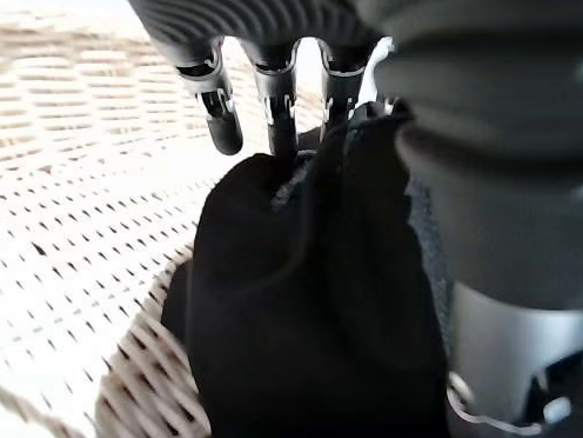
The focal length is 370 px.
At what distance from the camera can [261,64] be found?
0.403ft

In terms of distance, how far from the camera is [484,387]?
2.82 inches

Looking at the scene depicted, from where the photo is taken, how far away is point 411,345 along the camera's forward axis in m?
0.097

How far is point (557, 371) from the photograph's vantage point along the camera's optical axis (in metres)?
0.066

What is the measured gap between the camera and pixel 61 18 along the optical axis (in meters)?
0.181

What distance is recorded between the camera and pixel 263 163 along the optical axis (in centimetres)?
16.3

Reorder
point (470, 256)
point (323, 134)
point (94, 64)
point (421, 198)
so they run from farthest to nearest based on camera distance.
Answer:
point (94, 64) → point (323, 134) → point (421, 198) → point (470, 256)

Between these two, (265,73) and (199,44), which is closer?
(199,44)

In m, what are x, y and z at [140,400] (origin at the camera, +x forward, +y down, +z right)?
(0.110, 0.057, -0.047)

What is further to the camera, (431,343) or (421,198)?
(421,198)

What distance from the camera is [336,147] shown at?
0.468ft

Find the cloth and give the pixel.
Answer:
(305, 305)

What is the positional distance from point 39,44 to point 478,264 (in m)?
0.206

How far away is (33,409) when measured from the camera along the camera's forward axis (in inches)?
3.93

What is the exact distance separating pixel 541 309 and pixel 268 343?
2.73 inches

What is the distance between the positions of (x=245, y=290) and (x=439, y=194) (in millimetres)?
73

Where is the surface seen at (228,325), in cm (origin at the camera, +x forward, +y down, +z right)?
(11.2, 3.3, -2.0)

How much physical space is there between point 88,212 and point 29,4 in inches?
3.66
